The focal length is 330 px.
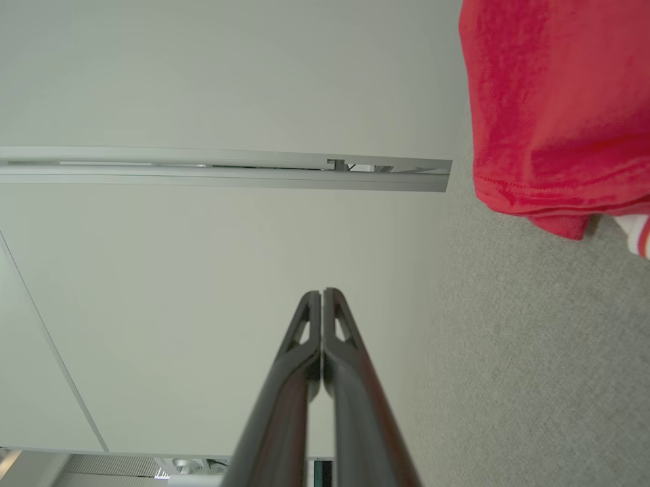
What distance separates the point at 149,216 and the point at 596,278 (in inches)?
30.90

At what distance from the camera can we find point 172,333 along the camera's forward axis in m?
0.873

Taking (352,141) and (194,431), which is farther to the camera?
(194,431)

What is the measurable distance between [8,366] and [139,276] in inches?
23.57

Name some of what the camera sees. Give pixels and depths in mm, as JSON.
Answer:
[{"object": "garment", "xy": [604, 108], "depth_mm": 114}]

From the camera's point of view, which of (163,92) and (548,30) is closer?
(548,30)

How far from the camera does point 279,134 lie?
2.191ft

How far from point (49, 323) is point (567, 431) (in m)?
1.130

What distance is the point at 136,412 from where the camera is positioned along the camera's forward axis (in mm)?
1004

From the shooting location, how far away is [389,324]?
0.839m

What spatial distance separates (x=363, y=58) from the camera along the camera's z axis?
0.603 meters

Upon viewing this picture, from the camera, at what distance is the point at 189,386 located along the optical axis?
37.50 inches

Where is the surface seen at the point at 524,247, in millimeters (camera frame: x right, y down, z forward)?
(132, 3, 222)

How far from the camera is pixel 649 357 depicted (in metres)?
0.132

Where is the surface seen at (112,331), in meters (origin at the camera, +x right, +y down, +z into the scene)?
(-0.577, 0.239, 0.872)

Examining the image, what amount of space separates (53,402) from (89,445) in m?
0.223

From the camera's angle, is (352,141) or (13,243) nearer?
(352,141)

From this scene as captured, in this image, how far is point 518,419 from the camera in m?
0.210
